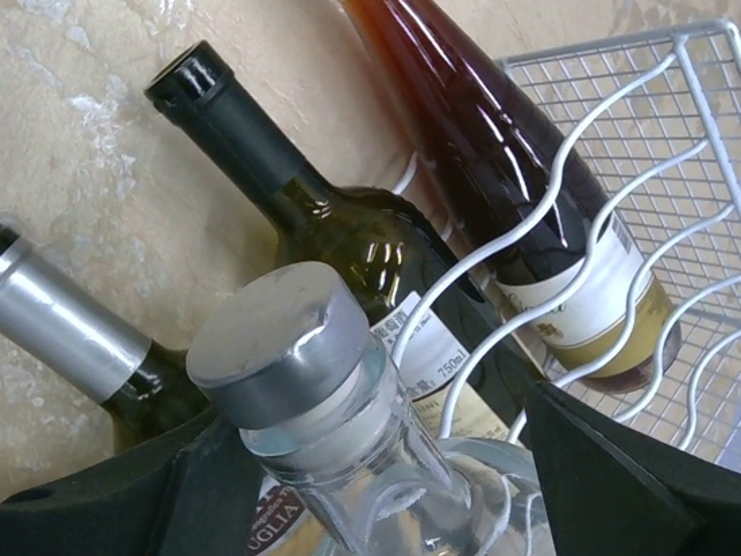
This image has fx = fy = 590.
In 3D, how far are the fingertips from the silver cap located at (281, 342) in centimetres?
Answer:
4.3 cm.
